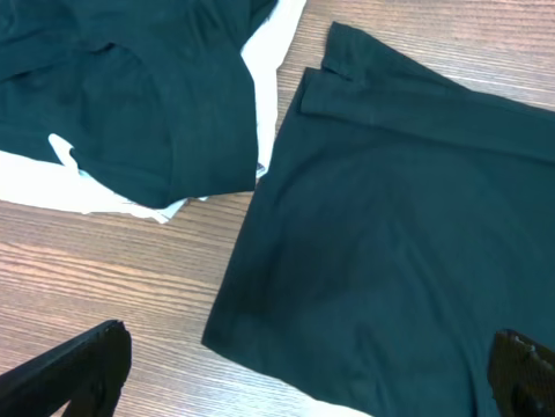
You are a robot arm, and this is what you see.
Operator: In image terms, is the black fabric located at (x=464, y=214) left of the end effector?
Robot: no
Operator: Question for the scene: gripper goes 200 mm ahead in its facing direction — is the black fabric located at (x=464, y=214) still beyond it?
Robot: yes
